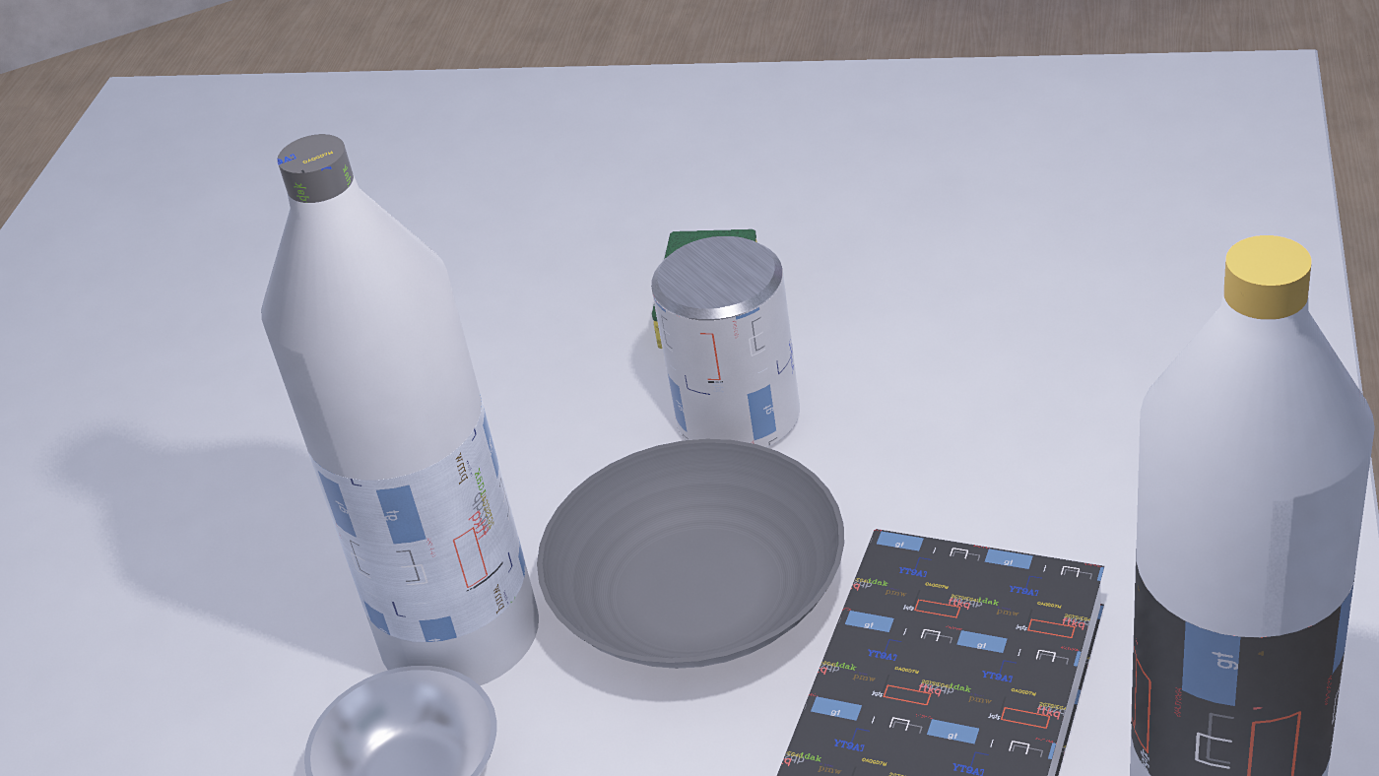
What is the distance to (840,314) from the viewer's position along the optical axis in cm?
120.2

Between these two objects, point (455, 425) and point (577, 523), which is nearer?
point (455, 425)

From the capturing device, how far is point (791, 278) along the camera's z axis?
1.237 m

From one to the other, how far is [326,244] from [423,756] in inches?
11.05

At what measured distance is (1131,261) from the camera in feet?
3.952

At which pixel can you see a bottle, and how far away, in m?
(395, 424), 0.888 m

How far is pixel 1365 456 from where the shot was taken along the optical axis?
2.385 feet

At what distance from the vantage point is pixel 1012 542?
1.036 metres

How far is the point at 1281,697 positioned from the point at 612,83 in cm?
80.5

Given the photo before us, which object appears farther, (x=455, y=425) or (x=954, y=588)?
(x=954, y=588)

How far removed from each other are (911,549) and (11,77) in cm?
240.9

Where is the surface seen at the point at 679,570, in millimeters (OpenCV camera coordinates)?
(-6, 100, 1047)

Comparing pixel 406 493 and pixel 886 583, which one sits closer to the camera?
pixel 406 493

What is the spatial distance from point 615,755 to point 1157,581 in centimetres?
30.9

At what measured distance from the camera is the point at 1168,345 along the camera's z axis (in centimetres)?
114.0

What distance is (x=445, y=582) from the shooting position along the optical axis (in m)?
0.957

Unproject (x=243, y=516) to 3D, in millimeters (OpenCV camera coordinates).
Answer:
(-263, 76, 1133)

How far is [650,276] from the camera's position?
49.54 inches
